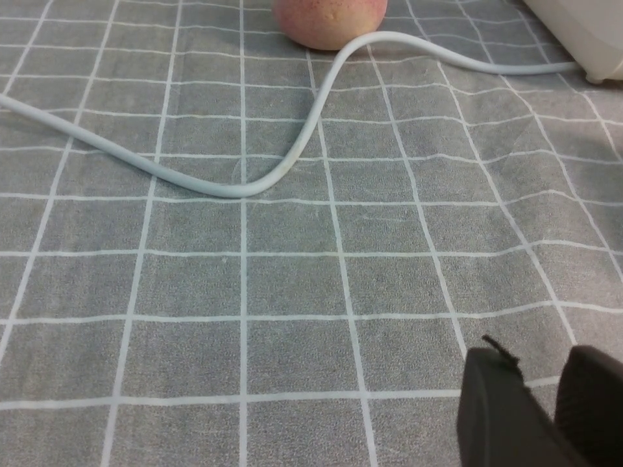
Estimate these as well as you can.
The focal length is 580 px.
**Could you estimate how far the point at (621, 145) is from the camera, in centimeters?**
Roughly 37.9 centimeters

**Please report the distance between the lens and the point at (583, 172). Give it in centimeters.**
Roughly 36.0 centimeters

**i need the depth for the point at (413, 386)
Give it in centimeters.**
Roughly 23.8 centimeters

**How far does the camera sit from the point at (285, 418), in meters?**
Roughly 0.218 meters

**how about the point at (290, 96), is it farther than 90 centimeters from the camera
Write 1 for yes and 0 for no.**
0

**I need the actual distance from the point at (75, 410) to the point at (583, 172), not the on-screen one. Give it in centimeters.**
Roughly 30.8 centimeters

